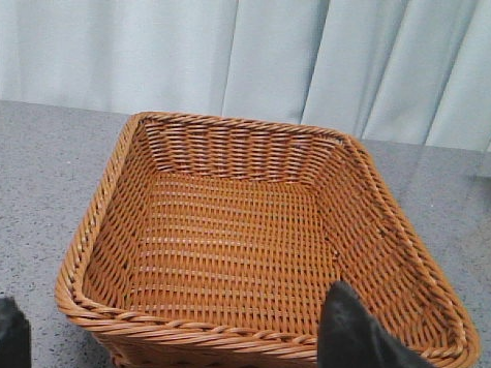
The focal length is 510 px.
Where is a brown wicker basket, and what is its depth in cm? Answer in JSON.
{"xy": [221, 226], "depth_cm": 46.4}
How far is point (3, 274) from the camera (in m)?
0.393
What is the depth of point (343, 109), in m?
0.720
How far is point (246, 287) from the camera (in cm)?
39.1
